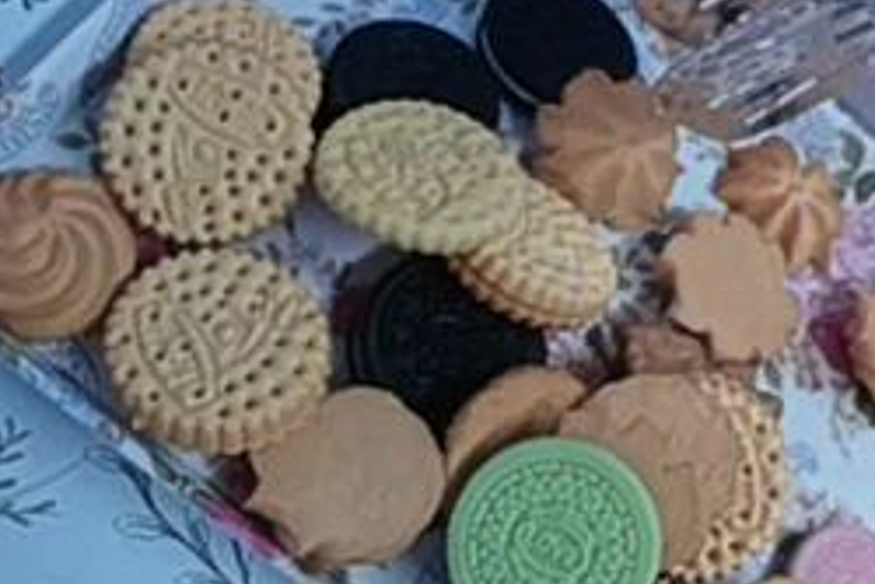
For grasp planning: is the width of the flower-shaped orange cookie at [610, 134] less than 1.9 centimetres? Yes or no? -> No
In which horizontal direction must the flower-shaped orange cookie at [610, 134] be translated to be centred in the frame? -> Left
